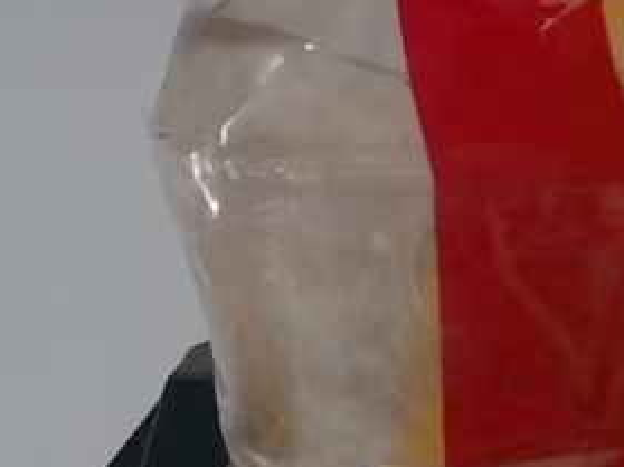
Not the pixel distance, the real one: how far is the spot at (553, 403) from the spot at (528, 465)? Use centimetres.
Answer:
0.5 centimetres
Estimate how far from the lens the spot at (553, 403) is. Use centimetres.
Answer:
5.8 centimetres
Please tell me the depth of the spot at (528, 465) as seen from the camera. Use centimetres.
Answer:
5.9 centimetres
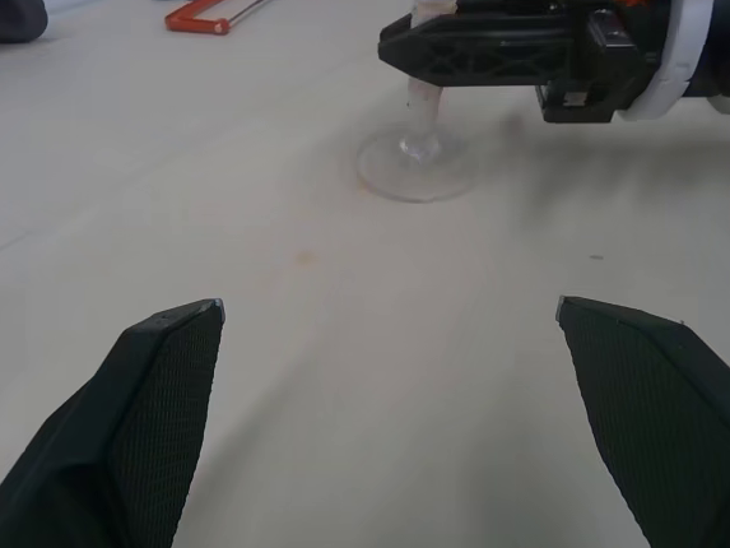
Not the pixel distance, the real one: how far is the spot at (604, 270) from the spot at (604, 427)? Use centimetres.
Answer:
13.6 centimetres
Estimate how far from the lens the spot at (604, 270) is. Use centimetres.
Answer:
20.8 centimetres
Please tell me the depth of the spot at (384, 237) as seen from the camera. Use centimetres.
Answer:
23.2 centimetres
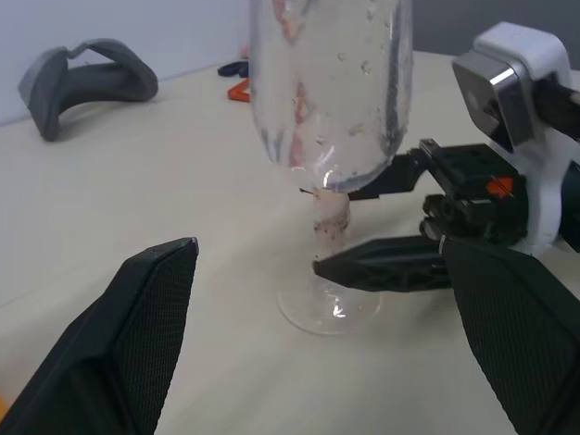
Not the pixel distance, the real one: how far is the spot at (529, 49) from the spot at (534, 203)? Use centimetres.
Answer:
6.6 centimetres
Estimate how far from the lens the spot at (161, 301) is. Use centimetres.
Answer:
7.5 centimetres
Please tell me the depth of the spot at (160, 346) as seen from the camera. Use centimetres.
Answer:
7.4 centimetres
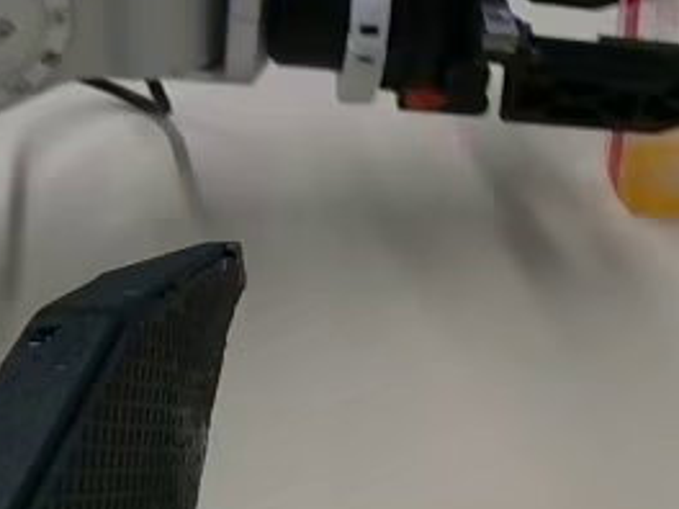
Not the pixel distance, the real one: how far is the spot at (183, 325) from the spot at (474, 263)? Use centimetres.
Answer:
24.4 centimetres
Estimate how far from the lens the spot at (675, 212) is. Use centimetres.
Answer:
34.0 centimetres
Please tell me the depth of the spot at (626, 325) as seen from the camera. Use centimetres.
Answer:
30.1 centimetres
